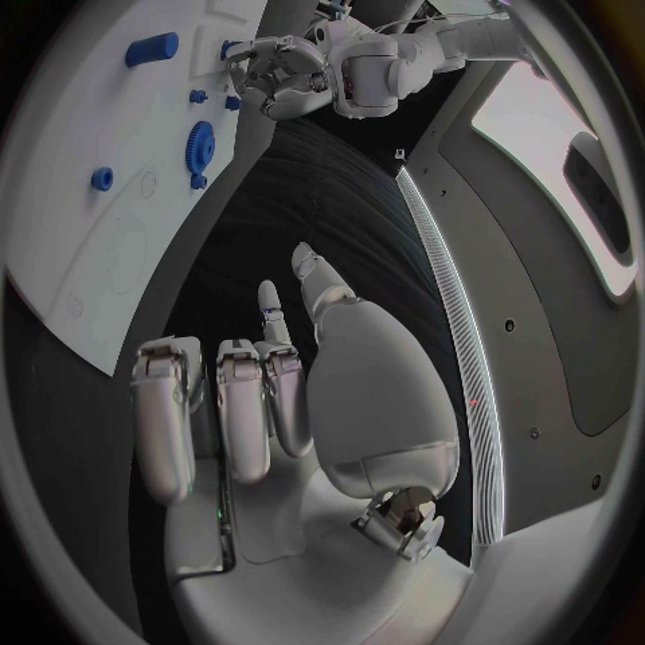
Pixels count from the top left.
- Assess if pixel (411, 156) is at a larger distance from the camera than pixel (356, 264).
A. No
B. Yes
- B. Yes
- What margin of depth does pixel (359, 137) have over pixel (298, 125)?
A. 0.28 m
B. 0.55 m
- B. 0.55 m
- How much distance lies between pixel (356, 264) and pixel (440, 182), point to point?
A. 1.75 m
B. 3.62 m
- A. 1.75 m
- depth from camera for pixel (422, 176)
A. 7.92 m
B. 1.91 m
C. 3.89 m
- B. 1.91 m
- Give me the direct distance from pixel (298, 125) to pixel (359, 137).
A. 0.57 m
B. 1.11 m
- B. 1.11 m
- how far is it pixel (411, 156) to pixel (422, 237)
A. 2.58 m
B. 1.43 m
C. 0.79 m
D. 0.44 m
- B. 1.43 m
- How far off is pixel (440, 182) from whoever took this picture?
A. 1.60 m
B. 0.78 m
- A. 1.60 m
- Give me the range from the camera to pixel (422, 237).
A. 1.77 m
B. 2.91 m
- A. 1.77 m
